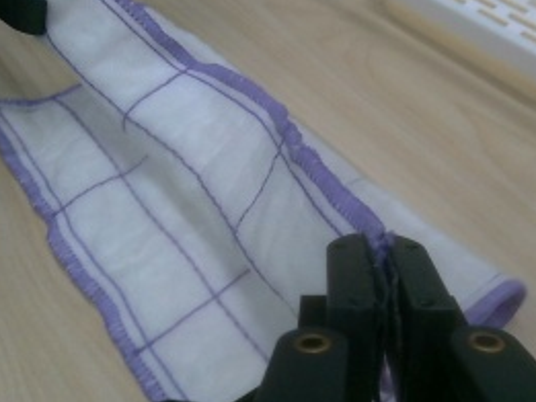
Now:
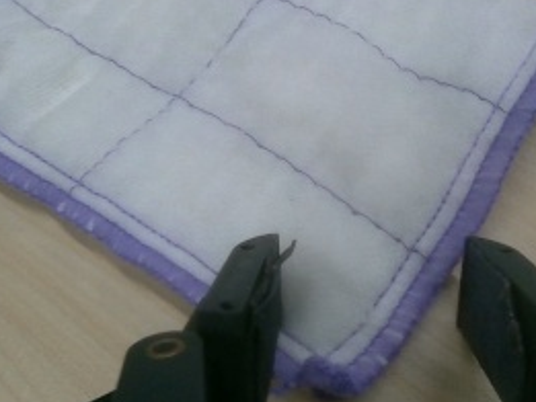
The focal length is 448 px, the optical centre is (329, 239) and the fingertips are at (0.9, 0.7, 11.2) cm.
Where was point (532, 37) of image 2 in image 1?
[484, 279]
